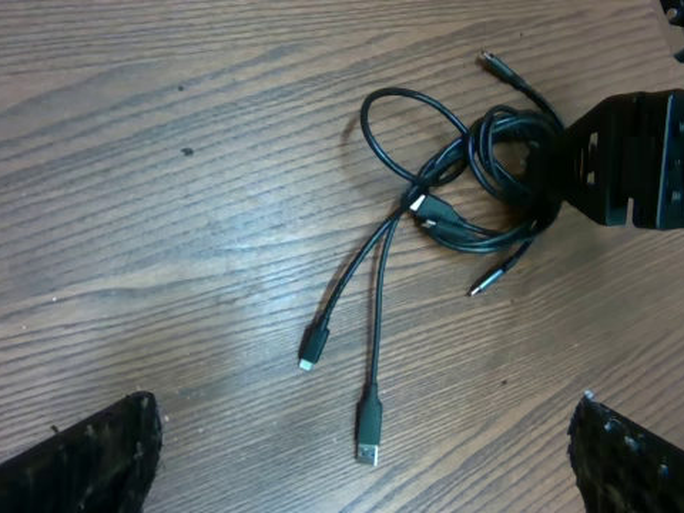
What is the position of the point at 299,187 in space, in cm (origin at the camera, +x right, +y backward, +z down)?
(-2.6, -30.0, -4.4)

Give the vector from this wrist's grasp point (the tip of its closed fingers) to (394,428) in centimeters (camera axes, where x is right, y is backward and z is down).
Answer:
(2.8, -20.1, 7.7)

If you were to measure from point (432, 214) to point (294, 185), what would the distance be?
0.09m

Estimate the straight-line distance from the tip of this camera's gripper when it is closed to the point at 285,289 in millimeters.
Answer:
199

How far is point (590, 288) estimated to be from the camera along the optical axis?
35.1 centimetres

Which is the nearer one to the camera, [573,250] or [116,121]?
[116,121]

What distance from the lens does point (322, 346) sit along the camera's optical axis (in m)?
0.29

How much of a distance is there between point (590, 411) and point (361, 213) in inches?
9.16

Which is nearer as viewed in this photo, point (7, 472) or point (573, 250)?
point (7, 472)

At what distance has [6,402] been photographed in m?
0.24

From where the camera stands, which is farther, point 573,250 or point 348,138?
point 573,250

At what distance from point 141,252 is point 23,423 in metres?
0.10

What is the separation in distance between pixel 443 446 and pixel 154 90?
0.948 feet

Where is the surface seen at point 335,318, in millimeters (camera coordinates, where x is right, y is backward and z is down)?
(-4, -295, 39)

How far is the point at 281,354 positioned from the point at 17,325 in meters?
0.14

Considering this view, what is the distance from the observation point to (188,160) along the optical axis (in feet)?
0.93

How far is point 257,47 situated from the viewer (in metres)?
0.30

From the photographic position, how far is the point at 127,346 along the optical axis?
0.26 m

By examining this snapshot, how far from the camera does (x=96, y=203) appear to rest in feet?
0.88

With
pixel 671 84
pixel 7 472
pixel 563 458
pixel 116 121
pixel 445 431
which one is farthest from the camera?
pixel 671 84

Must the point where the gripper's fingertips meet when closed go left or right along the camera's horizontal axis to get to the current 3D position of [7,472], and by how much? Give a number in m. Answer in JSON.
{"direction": "left", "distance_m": 0.050}

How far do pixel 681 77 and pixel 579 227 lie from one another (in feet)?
0.66

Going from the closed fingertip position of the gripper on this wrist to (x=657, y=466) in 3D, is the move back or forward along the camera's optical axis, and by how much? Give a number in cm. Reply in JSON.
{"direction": "back", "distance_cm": 2.9}

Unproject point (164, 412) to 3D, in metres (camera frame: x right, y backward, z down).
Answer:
(-0.098, -0.263, 0.087)

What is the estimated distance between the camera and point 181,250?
276 mm

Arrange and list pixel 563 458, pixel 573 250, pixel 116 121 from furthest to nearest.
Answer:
pixel 573 250 > pixel 563 458 > pixel 116 121

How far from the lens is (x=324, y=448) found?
28.3 cm
